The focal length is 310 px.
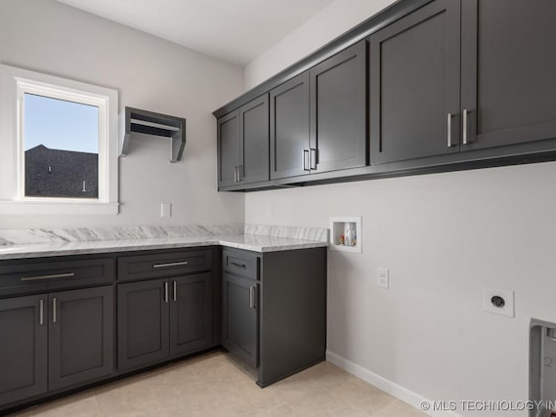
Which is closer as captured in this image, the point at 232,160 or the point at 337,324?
the point at 337,324

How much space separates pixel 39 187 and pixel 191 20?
182cm

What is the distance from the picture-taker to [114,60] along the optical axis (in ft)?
8.92

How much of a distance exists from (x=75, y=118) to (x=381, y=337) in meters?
2.91

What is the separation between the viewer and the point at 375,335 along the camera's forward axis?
6.95 ft

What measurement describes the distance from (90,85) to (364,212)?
240cm

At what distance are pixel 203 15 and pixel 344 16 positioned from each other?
1147 mm

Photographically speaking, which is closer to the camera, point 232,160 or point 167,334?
point 167,334

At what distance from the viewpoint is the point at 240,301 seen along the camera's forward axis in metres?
2.33

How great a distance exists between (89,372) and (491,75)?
2.75 m

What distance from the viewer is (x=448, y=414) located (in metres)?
1.70

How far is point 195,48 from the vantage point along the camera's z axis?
3.12 metres

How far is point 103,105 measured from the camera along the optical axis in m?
2.71

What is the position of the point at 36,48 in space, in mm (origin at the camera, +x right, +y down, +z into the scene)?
(-1812, -1204, 2398)

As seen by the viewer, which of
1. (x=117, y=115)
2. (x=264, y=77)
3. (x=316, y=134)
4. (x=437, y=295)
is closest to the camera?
(x=437, y=295)

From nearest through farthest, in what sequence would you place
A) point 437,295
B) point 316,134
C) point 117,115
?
point 437,295 < point 316,134 < point 117,115

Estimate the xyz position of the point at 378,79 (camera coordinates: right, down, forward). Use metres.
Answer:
(0.56, -0.71, 1.73)

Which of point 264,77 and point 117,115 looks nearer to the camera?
point 117,115

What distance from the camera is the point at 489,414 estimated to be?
154 centimetres

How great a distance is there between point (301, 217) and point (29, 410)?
2174mm

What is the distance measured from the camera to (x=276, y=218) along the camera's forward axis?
301cm

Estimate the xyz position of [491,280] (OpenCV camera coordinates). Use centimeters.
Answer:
(106, 36, 154)

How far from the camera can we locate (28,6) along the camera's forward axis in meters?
2.37
